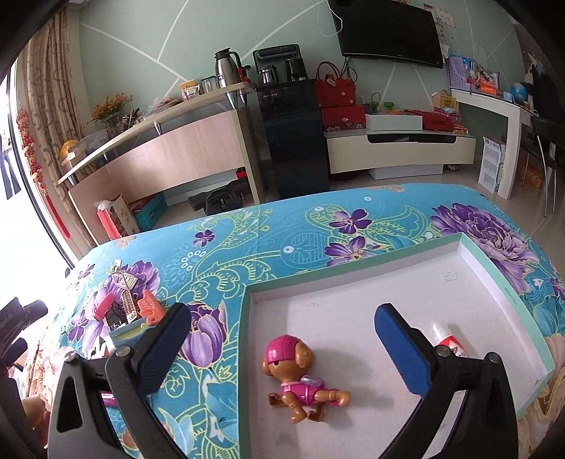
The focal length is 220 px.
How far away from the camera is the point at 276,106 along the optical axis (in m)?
1.001

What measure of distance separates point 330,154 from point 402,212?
3.335ft

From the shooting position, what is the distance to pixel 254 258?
1.009 feet

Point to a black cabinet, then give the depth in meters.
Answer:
(293, 141), 1.133 meters

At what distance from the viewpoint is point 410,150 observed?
1.169m

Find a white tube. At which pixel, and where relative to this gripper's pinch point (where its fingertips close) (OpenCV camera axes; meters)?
(450, 340), offset (0.148, 0.050, 0.004)

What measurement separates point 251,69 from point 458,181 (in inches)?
67.83

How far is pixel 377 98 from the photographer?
49.57 inches

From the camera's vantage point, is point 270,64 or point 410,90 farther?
point 410,90

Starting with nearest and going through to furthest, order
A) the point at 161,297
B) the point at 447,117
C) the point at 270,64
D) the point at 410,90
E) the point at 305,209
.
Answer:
the point at 161,297 → the point at 305,209 → the point at 270,64 → the point at 447,117 → the point at 410,90

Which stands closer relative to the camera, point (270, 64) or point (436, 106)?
point (270, 64)

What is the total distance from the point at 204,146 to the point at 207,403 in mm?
1442

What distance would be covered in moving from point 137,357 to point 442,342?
217mm

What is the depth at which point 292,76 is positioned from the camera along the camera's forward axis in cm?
98.6

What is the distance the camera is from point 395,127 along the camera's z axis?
1.132 meters

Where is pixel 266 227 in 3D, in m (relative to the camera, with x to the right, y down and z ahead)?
(-0.025, -0.025, 0.357)

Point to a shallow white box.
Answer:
[494, 279]

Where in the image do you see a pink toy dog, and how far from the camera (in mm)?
(300, 381), 147 mm

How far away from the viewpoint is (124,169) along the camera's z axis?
1283mm

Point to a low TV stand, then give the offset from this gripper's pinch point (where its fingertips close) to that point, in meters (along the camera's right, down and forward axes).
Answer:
(399, 148), offset (0.766, -0.653, 1.035)

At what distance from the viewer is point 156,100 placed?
1135mm

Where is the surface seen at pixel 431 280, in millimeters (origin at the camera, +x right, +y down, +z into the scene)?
(179, 45, 211)
